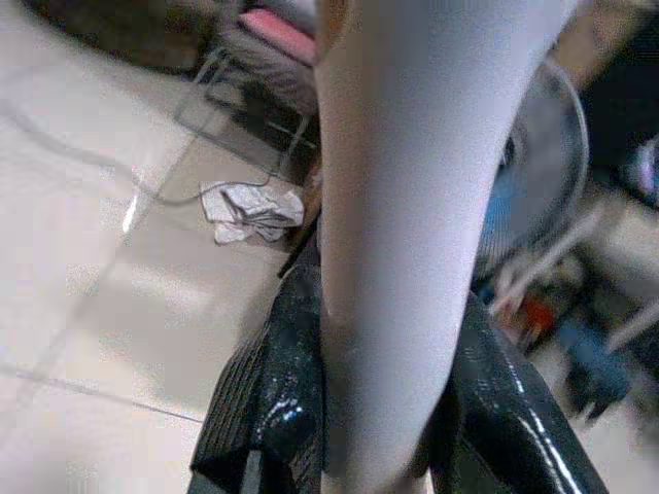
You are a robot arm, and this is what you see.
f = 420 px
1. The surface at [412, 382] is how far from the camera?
60 mm
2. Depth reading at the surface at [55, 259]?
825 mm
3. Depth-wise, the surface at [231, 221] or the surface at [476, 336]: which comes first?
the surface at [476, 336]
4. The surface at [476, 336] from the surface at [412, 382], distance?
14 mm
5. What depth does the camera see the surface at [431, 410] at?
63 mm
